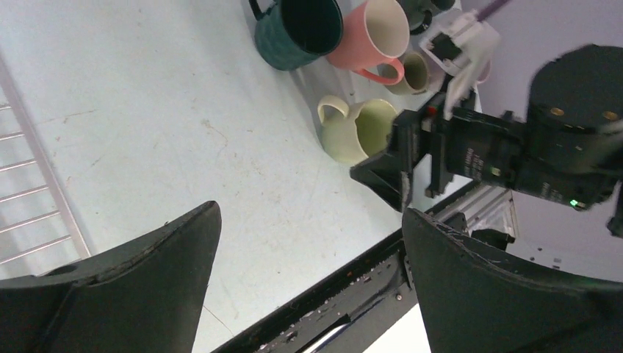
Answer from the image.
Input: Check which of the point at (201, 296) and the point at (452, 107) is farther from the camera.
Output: The point at (452, 107).
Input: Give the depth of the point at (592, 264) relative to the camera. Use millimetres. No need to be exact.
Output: About 661 mm.
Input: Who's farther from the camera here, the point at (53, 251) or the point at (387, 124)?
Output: The point at (387, 124).
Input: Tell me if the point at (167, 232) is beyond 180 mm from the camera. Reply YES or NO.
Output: NO.
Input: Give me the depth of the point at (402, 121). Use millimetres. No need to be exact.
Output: About 251 mm.
